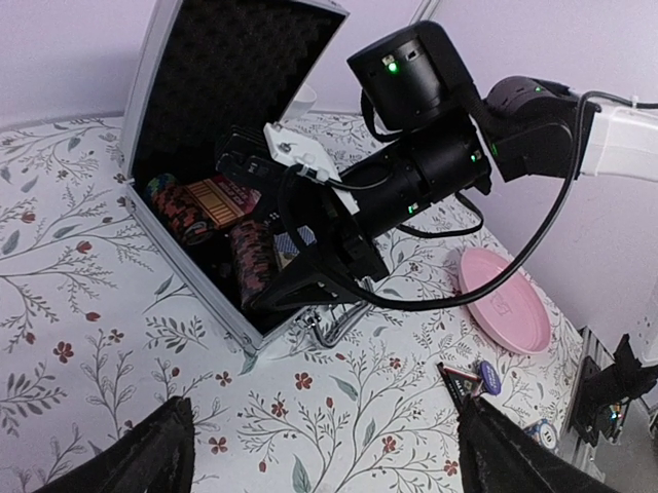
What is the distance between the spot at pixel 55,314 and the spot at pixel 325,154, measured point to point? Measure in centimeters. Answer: Approximately 24.5 centimeters.
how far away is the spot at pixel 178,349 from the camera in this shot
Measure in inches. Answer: About 10.0 inches from the camera.
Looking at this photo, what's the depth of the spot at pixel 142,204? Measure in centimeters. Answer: Maybe 29.5 centimeters.
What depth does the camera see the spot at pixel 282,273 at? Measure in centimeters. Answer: I'd estimate 24.2 centimeters.
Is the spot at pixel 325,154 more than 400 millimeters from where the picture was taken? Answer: no
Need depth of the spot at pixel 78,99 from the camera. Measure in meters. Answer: Somewhere near 0.382 meters.
